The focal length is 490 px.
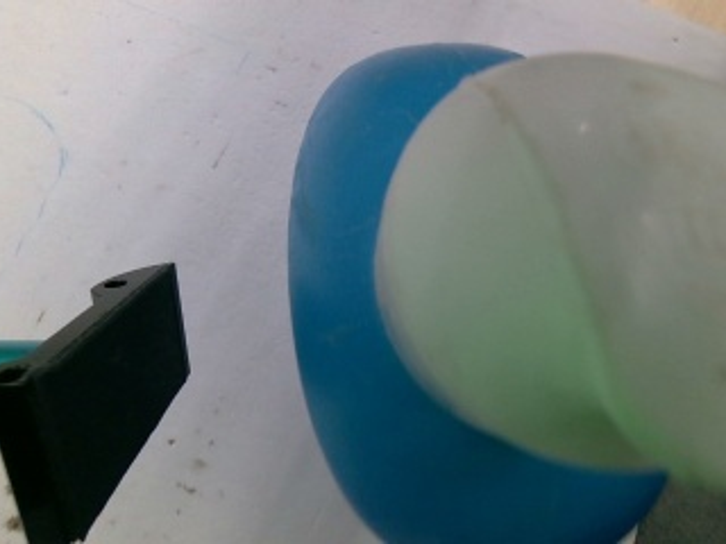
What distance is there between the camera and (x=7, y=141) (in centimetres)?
23.6

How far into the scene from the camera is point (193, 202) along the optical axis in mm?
232

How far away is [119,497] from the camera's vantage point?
0.203 metres

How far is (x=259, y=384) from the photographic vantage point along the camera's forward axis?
215 millimetres

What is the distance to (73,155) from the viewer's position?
0.773ft

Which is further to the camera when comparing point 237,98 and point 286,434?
point 237,98

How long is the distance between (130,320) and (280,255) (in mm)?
146

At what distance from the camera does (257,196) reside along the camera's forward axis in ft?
0.769

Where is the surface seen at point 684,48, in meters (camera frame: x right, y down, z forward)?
(0.175, -0.122, 0.263)

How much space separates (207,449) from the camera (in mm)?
208

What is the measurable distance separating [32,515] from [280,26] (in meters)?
0.249

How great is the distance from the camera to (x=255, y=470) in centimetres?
20.7

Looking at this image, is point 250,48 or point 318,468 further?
point 250,48

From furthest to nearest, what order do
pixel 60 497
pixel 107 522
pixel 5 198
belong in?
1. pixel 5 198
2. pixel 107 522
3. pixel 60 497

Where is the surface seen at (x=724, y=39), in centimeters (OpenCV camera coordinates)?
(20.1, -12.9, 26.7)

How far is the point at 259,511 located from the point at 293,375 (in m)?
0.057

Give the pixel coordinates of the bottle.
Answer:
(368, 443)

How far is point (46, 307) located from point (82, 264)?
24 millimetres
